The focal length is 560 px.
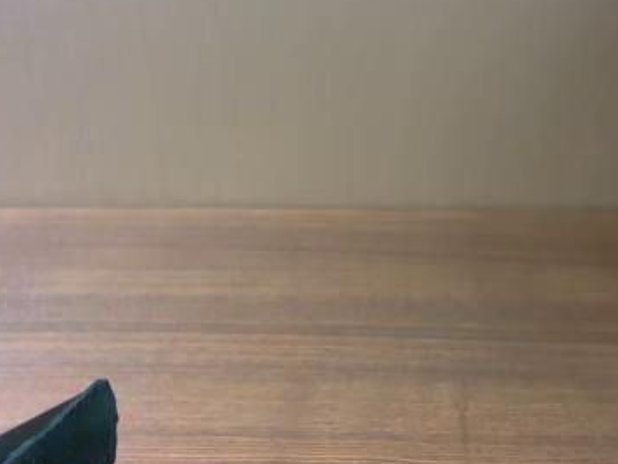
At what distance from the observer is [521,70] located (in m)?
0.545

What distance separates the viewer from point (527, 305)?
0.440 m

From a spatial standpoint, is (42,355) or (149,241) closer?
(42,355)

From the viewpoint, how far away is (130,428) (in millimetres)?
357

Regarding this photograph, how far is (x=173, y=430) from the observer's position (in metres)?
0.354

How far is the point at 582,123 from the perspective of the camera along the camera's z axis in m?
0.561

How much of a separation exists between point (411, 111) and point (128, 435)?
0.396 m

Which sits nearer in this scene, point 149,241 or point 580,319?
point 580,319

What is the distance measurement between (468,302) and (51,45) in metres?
0.479

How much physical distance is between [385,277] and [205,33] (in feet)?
0.987

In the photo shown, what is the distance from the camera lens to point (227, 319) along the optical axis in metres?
0.452

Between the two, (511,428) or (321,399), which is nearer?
(511,428)

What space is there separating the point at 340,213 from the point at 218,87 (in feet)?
0.599

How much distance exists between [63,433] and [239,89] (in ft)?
1.756

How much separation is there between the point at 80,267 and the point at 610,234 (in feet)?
1.688

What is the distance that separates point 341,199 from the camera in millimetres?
634

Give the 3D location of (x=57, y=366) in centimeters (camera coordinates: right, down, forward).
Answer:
(-16.9, 9.2, 41.5)

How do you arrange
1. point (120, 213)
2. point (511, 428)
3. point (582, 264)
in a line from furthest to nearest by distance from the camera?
point (120, 213) → point (582, 264) → point (511, 428)

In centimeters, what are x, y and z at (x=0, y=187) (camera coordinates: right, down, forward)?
(-33.8, -5.0, 67.5)

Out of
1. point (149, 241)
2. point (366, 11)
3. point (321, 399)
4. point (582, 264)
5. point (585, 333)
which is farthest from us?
point (149, 241)

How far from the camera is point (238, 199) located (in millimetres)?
649

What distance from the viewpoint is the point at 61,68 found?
603 mm

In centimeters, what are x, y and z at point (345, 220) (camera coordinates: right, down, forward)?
(4.1, -1.2, 60.0)
